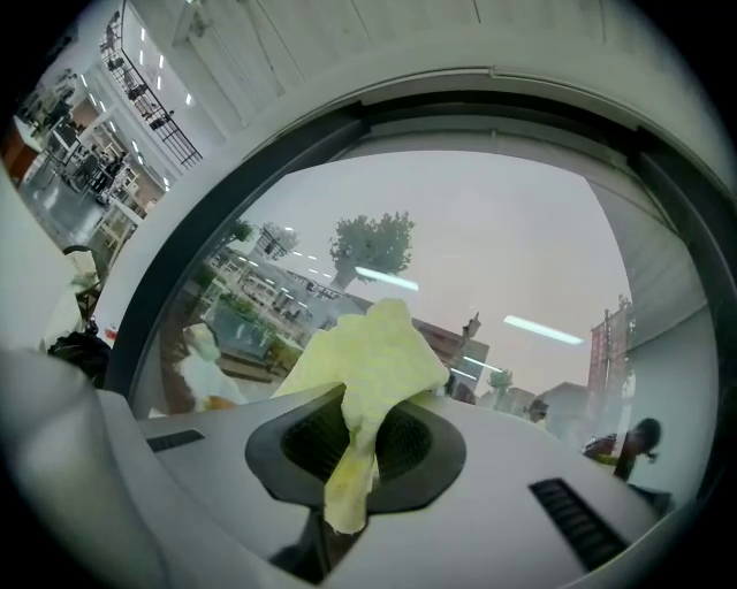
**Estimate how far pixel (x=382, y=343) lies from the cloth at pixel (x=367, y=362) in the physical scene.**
12 mm

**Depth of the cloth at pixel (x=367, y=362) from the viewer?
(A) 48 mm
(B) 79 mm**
B

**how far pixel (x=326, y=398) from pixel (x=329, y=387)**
9 mm

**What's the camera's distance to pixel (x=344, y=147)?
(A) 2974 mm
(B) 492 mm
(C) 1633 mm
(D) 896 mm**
D

